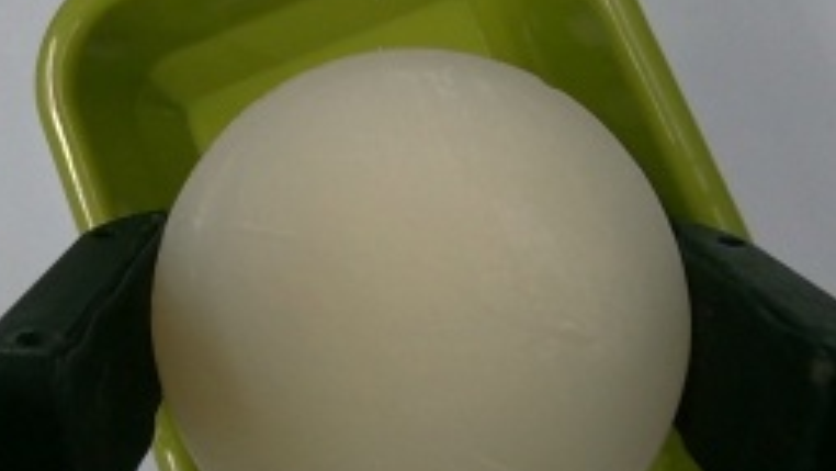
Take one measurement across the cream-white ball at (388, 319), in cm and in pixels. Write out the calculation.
Physical size ≈ 5.8 cm
Edge pixels: (156, 319), (686, 319)
Size in the image = 686 − 156 = 530 px
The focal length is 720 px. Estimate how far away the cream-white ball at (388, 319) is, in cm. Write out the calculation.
Depth = focal length × physical size / size in the image = 720 × 5.8 / 530 = 7.9 cm
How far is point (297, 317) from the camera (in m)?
0.07
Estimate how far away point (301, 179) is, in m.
0.07
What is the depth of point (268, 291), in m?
0.07
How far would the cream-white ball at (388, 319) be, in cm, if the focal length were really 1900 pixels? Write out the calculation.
Depth = focal length × physical size / size in the image = 1900 × 5.8 / 530 = 20.8 cm
